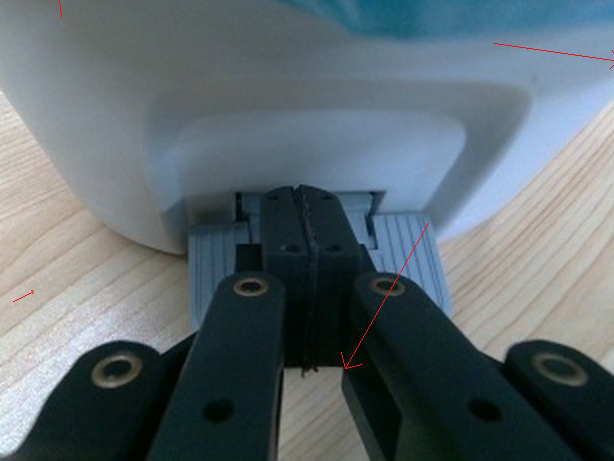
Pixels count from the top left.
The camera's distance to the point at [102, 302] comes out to one hundred twenty-one millimetres.
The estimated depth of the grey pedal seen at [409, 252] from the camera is one hundred four millimetres.
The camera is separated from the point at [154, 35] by fifty-eight millimetres.
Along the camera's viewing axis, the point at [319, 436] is one hundred nine millimetres out.
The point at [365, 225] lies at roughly one hundred seven millimetres from the camera.
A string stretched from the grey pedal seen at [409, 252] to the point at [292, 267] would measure thirty-six millimetres.
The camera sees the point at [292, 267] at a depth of eighty-one millimetres.
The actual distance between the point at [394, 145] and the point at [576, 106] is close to thirty-five millimetres.
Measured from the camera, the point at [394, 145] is ninety-eight millimetres away.
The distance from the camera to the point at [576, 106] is eighty-five millimetres.
